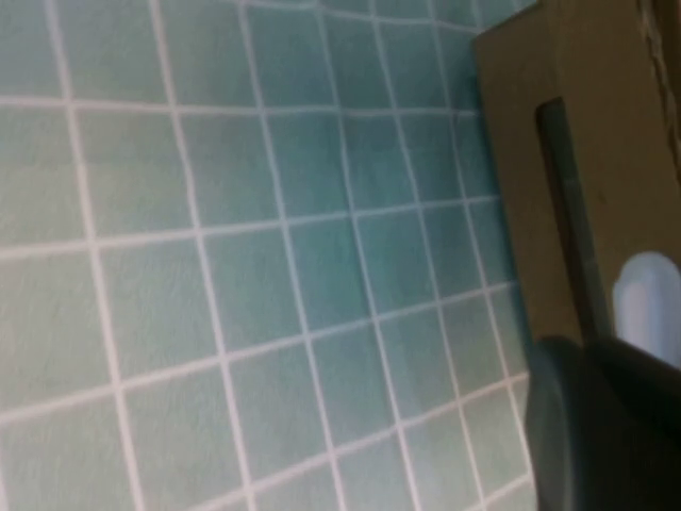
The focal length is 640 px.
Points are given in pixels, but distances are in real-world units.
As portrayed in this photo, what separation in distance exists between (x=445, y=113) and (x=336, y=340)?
0.516ft

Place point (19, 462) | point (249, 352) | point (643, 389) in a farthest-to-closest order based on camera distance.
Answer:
1. point (249, 352)
2. point (19, 462)
3. point (643, 389)

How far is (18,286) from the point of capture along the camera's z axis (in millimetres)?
216

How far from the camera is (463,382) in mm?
344

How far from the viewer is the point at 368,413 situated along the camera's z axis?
0.985ft

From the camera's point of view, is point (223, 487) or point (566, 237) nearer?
point (223, 487)

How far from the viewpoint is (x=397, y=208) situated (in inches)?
13.14

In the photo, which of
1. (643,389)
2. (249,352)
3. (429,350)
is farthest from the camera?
(429,350)

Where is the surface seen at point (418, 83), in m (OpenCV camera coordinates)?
(0.048, -0.100, 0.361)

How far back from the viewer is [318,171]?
0.306 metres

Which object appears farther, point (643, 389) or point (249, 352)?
point (249, 352)

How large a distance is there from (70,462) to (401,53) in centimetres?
26.4

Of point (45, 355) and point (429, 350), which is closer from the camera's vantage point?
point (45, 355)

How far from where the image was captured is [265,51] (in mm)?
301

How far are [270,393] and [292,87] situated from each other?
0.143 meters

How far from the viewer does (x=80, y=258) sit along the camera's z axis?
0.230 m

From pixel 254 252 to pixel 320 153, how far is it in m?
0.065

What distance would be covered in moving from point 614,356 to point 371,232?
0.223 m

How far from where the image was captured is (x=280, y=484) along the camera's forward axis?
261mm

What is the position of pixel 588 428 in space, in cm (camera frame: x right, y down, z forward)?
(2.6, 1.7, 6.6)

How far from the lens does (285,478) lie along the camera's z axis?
0.862 ft

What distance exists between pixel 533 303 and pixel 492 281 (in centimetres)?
2.8

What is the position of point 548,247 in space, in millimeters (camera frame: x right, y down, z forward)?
(116, -8, 346)
